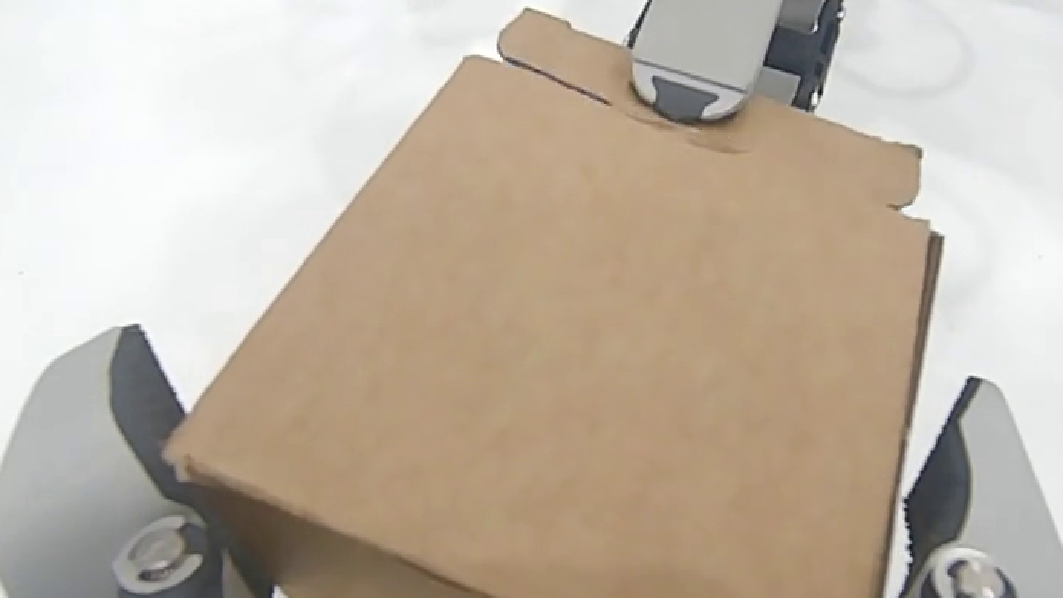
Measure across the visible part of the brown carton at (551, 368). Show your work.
Physical size ~ 8.6 cm
Edge pixels: (299, 270), (896, 503)
Apparent size = sqrt((896 - 299)**2 + (503 - 270)**2) = 641 px
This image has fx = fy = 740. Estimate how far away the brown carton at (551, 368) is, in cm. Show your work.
Distance = focal length * physical size / apparent size = 740 * 8.6 / 641 = 9.9 cm
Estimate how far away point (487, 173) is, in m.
0.111
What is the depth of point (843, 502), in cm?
9.2
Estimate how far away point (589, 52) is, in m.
0.146
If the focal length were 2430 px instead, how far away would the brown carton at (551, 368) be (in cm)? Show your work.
Distance = focal length * physical size / apparent size = 2430 * 8.6 / 641 = 32.6 cm
